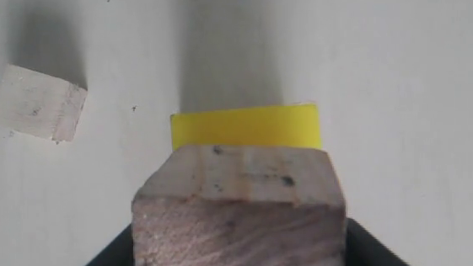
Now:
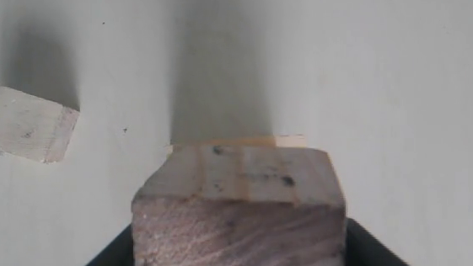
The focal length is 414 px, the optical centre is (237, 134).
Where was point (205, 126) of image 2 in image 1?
[214, 102]
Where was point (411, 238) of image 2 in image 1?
[430, 213]
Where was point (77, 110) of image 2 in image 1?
[85, 88]
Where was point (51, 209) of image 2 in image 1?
[63, 188]
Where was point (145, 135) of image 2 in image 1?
[154, 113]
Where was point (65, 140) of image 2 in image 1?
[74, 119]
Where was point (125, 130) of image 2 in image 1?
[134, 108]
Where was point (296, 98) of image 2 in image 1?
[307, 70]
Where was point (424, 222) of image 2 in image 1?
[444, 196]
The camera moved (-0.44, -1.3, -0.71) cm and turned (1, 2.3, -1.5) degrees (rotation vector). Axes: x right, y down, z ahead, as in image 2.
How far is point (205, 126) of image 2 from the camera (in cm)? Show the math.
In image 1: (214, 102)
Lens distortion: small
Without the rotation = (214, 102) rotated by (-1, -2.3, 1.5) degrees = (198, 108)
Parallax in y = 108 − 126 = -18 px
Pixels from centre = 108 − 134 = -26 px
Depth = (focal length × move down − pixels from centre × move ahead) ÷ parallax = (414 × (-1.3) − (-26) × (-0.71)) ÷ (-18) = (-538.2 − 18.46) ÷ (-18) = -556.66 ÷ (-18) = 30.9 cm
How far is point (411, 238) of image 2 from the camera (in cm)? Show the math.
In image 1: (430, 213)
Lens distortion: small
Without the rotation = (430, 213) rotated by (-1, -2.3, 1.5) degrees = (409, 224)
Parallax in y = 224 − 238 = -14 px
Pixels from centre = 224 − 134 = 90 px
Depth = (focal length × move down − pixels from centre × move ahead) ÷ parallax = (414 × (-1.3) − 90 × (-0.71)) ÷ (-14) = (-538.2 − (-63.9)) ÷ (-14) = -474.3 ÷ (-14) = 33.9 cm
